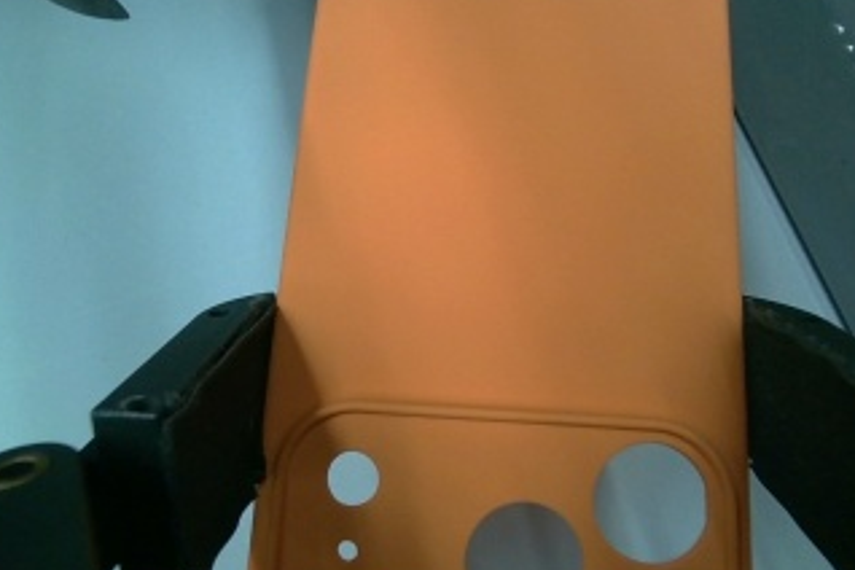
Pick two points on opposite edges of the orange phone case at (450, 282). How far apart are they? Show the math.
Actual span ≈ 6.3 cm
Edge pixels: (283, 282), (738, 282)
Span in the image = 738 − 283 = 455 px
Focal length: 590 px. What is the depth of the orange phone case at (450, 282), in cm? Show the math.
Distance = focal length × actual span / span in the image = 590 × 6.3 / 455 = 8.2 cm
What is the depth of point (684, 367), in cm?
7.7
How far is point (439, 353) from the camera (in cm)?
7.9
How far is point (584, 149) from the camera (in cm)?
8.5
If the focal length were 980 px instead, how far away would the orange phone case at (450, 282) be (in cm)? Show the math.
Distance = focal length × actual span / span in the image = 980 × 6.3 / 455 = 13.6 cm
